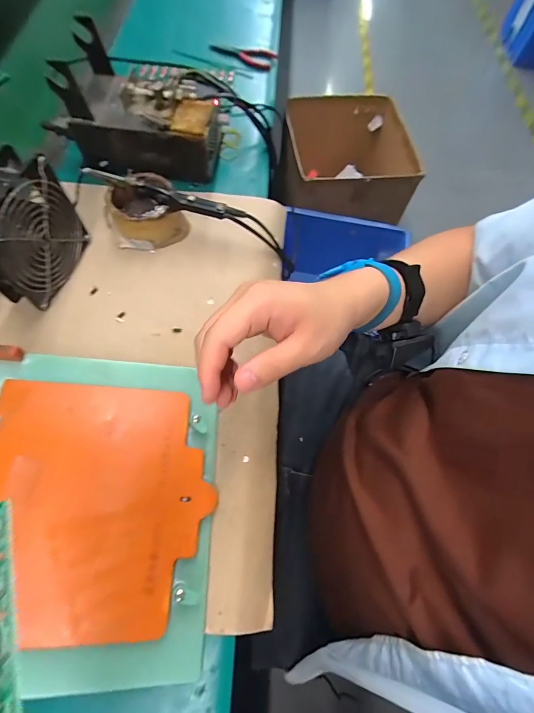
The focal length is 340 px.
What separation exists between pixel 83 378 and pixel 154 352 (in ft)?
0.25

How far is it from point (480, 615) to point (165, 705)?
0.24m

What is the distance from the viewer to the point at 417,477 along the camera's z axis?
0.28 m

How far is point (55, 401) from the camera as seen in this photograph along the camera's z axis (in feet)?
0.99

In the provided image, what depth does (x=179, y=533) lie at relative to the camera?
29.0 centimetres

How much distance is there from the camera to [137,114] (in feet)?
1.41

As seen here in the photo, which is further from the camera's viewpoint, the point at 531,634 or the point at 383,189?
the point at 383,189

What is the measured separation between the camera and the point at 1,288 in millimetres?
365

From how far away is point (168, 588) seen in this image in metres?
0.27

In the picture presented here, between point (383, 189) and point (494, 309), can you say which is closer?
point (494, 309)

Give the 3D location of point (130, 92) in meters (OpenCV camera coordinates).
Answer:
(-0.177, -0.343, 0.437)

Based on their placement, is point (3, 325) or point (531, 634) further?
point (3, 325)

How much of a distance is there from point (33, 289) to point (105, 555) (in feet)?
0.90

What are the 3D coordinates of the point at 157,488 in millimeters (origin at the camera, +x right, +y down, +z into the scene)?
(-98, 118, 300)

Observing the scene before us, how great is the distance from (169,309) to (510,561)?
0.37 meters

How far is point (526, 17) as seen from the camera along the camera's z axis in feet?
5.62

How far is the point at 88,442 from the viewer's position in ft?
0.98

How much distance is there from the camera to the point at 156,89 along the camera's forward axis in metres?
0.43

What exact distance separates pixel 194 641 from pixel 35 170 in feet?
1.47

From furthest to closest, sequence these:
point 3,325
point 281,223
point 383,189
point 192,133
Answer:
1. point 383,189
2. point 281,223
3. point 192,133
4. point 3,325

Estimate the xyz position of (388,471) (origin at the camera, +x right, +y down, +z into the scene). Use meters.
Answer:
(0.112, 0.106, 0.309)

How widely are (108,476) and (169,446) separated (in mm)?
55

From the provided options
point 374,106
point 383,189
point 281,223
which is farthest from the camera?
point 374,106
